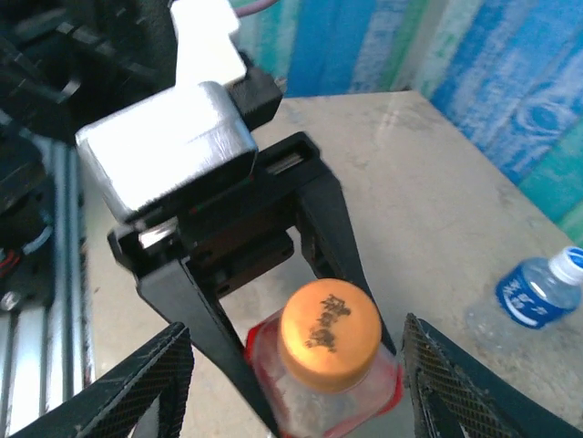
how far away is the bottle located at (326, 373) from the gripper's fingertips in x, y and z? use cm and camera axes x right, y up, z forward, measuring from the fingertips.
[0.8, -1.1, 0.3]
